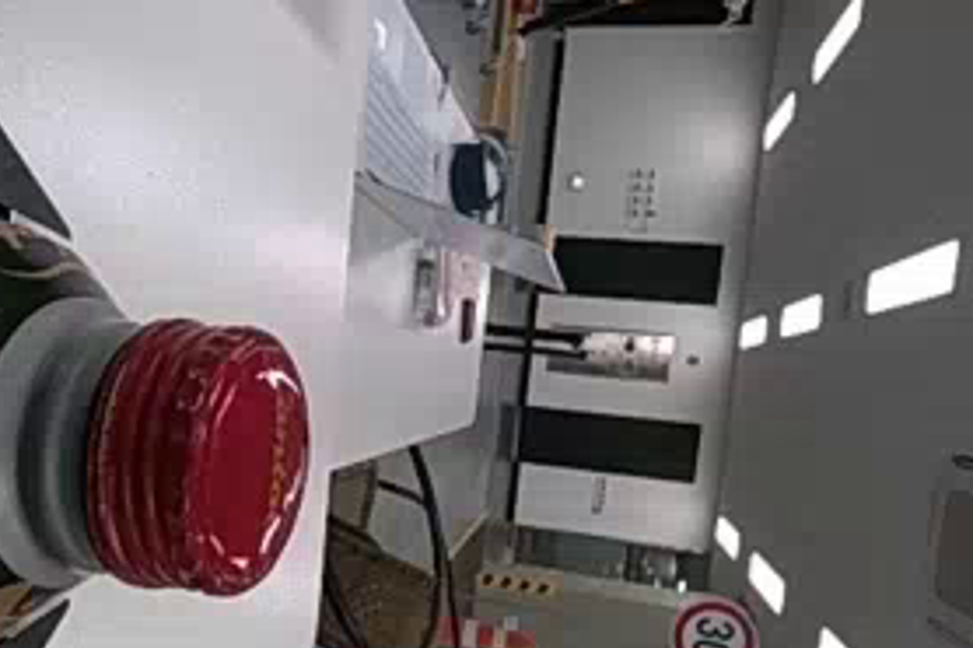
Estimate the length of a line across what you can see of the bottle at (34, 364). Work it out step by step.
True span: about 5.6 cm
Edges: (16, 224), (63, 589)
Apparent span = sqrt((63 - 16)^2 + (589 - 224)^2) = 368 px
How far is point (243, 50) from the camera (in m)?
0.363
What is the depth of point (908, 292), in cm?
427.8
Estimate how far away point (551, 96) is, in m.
8.575
